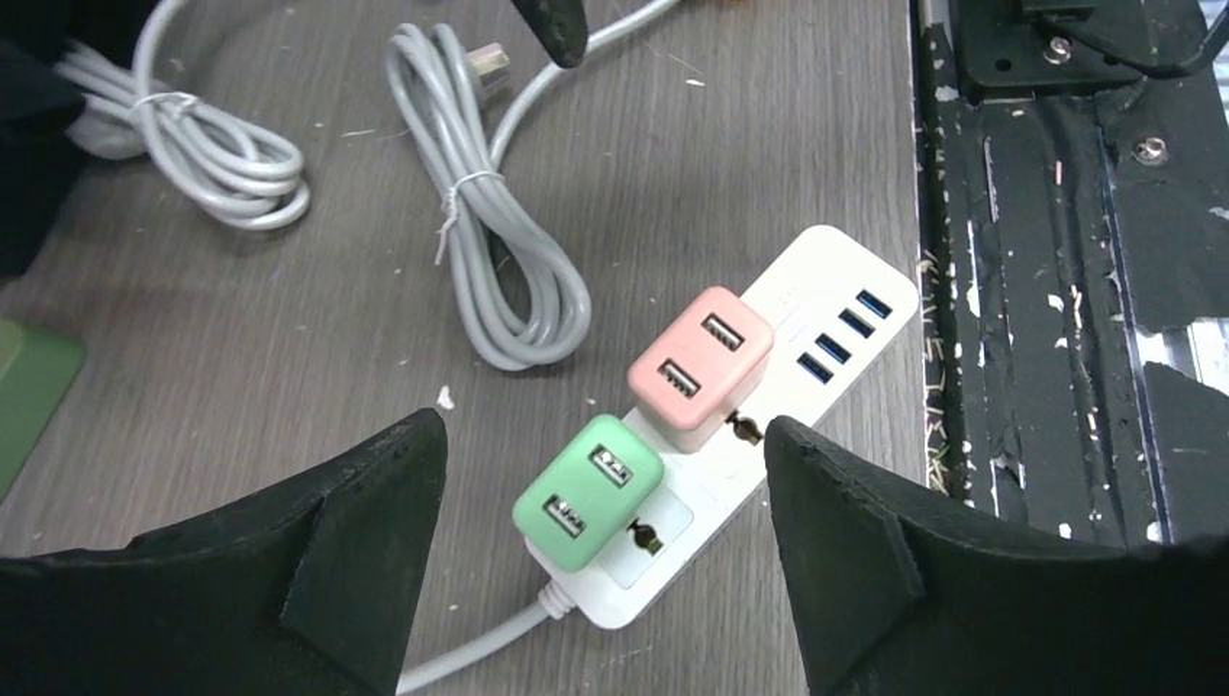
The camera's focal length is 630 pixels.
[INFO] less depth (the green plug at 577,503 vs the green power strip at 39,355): green plug
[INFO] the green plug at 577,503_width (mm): 26
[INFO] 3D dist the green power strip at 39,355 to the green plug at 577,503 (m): 0.282
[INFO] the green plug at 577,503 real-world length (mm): 39
